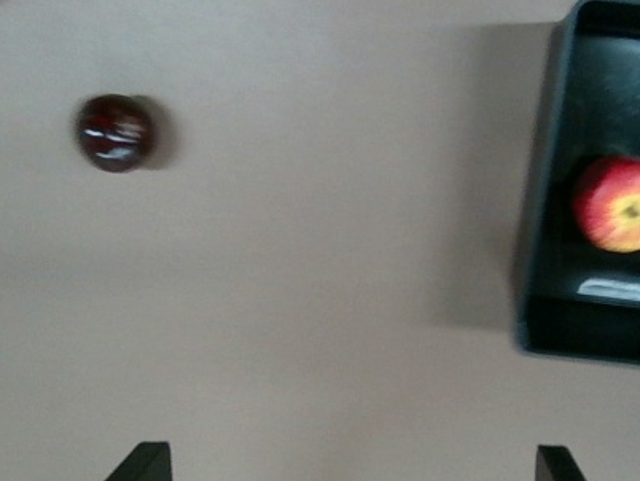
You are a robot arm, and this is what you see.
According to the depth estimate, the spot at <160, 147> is 536 mm from the camera.
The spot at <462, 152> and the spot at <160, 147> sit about 252 mm from each other.
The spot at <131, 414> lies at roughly 618 mm from the camera.
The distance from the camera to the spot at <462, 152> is 492 mm.
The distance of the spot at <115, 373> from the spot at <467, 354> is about 332 mm.
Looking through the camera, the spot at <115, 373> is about 608 mm away.
